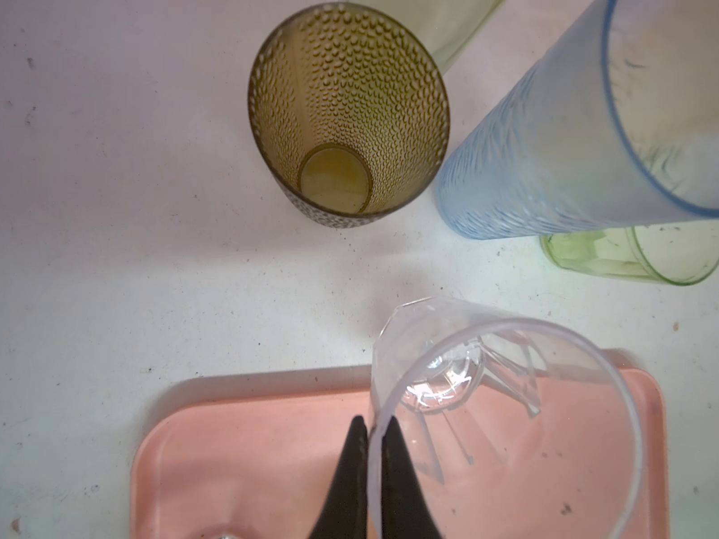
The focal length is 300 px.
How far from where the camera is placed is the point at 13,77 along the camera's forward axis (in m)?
0.181

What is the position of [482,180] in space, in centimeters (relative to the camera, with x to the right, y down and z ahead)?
(6.4, -4.3, 15.3)

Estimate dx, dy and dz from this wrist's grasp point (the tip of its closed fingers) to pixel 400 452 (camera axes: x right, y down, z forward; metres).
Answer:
(0.006, -0.009, -0.022)

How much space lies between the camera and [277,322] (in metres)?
0.201

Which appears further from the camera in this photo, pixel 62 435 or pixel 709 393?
pixel 709 393

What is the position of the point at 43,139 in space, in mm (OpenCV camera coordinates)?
(-183, -71, 183)

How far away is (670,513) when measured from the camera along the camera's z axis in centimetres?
25.2

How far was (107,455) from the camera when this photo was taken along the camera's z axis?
0.606ft

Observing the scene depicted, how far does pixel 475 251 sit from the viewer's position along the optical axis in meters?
0.226

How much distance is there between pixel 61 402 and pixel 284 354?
125 mm

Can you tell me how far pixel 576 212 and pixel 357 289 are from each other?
0.436 ft

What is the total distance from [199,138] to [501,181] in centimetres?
18.2

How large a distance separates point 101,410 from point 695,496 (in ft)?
1.536

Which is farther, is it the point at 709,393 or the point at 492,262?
the point at 709,393

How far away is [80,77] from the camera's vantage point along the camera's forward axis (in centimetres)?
18.6

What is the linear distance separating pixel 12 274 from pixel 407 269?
0.765 ft

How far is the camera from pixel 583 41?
88 mm

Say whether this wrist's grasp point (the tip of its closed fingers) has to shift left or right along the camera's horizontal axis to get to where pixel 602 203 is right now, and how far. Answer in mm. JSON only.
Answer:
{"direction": "right", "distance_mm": 82}

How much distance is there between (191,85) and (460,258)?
21.2cm

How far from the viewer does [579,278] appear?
24.1 centimetres

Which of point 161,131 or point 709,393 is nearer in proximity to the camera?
point 161,131

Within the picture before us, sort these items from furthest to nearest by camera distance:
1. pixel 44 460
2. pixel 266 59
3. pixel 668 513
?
pixel 668 513 → pixel 44 460 → pixel 266 59

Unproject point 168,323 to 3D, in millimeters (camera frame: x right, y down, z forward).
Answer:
(-116, 31, 191)

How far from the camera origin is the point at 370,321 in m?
0.212

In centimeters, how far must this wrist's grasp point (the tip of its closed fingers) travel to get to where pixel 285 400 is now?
11.7

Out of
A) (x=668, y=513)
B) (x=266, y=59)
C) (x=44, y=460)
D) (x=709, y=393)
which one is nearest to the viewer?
(x=266, y=59)

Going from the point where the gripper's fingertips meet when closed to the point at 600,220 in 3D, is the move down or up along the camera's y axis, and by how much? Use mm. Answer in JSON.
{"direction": "up", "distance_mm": 67}
